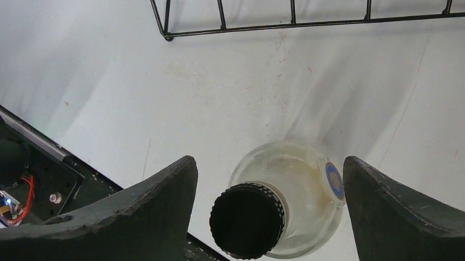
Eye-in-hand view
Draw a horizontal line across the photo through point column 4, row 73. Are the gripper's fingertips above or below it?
Below.

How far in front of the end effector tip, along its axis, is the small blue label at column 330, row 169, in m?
0.038

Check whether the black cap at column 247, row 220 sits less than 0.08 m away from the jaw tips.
Yes.

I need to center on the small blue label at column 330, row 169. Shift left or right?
right

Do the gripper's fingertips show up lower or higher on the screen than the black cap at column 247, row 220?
Higher.

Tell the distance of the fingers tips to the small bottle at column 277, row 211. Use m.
0.035

